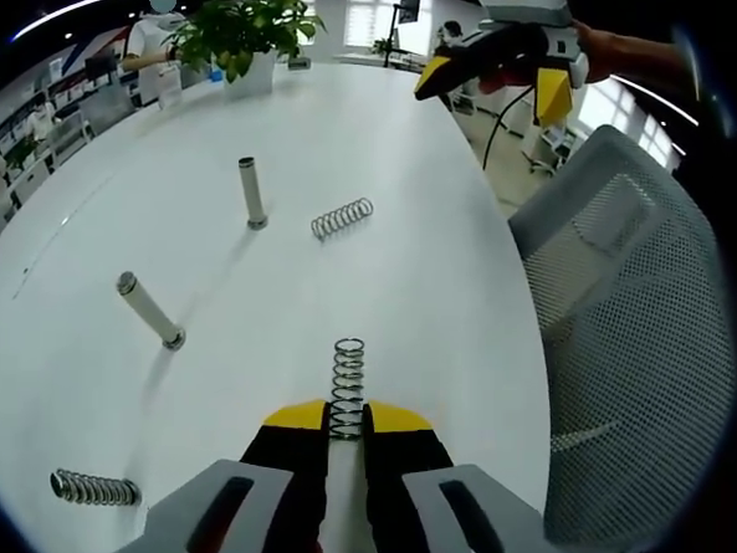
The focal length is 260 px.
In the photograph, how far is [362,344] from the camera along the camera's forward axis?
142 mm

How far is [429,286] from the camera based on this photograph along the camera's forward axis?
6.88 inches

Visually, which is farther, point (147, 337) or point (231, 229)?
point (231, 229)

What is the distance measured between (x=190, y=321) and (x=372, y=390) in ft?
0.381

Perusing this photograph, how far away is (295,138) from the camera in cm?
31.3

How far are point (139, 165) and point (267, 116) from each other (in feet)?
0.791

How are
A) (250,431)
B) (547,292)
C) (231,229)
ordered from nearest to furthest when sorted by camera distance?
1. (250,431)
2. (231,229)
3. (547,292)

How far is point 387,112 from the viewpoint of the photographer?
0.448m

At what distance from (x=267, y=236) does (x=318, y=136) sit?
0.217 meters

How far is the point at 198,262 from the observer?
16.2 cm

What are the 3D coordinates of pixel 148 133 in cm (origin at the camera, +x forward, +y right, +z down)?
(36.7, -48.7, -33.1)

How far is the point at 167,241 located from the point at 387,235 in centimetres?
18.5

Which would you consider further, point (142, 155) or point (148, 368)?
point (142, 155)

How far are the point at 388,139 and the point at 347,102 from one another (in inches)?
9.35

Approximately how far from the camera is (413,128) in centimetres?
39.4

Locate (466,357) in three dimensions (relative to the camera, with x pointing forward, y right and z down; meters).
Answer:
(0.144, 0.059, 0.048)

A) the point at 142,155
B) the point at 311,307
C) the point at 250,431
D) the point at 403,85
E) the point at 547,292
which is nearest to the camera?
the point at 250,431

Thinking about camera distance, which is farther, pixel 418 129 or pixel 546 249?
pixel 418 129

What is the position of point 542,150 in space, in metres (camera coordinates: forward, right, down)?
(2.419, 2.146, -1.527)

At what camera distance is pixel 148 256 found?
0.523 feet

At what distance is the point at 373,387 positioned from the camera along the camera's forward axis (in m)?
0.127

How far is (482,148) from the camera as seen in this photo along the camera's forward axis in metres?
2.567

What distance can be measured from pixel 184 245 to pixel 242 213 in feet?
0.189
